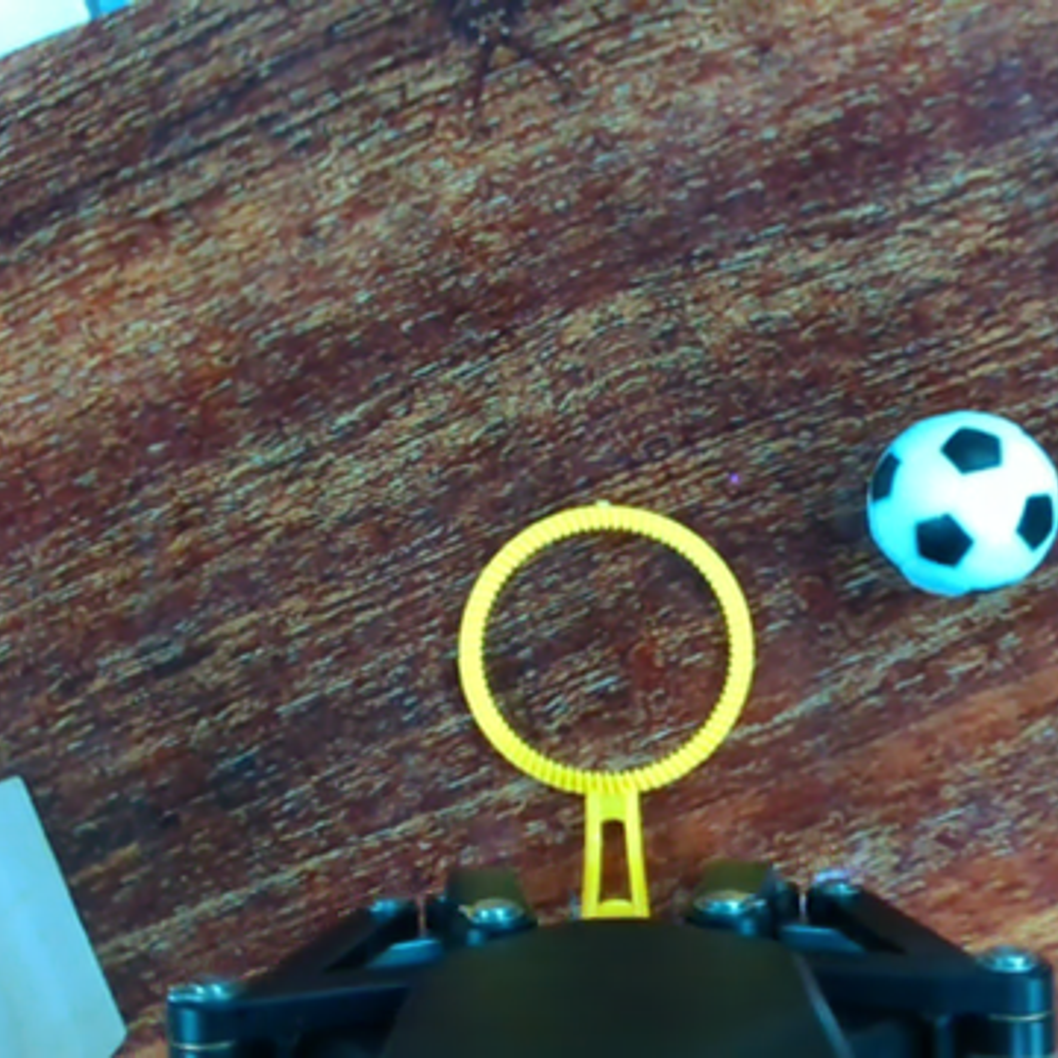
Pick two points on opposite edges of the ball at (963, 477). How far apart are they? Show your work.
Actual size ≈ 3.3 cm
Edge pixels: (963, 412), (963, 595)
Size in pixels = 595 - 412 = 183 px
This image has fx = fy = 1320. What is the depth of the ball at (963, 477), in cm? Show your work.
Depth = focal length × actual size / size in pixels = 1320 × 3.3 / 183 = 23.8 cm
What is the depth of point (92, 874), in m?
0.265
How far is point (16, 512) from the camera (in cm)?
26.2
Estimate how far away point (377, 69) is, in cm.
26.0
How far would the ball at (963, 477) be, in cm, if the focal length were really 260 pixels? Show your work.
Depth = focal length × actual size / size in pixels = 260 × 3.3 / 183 = 4.7 cm
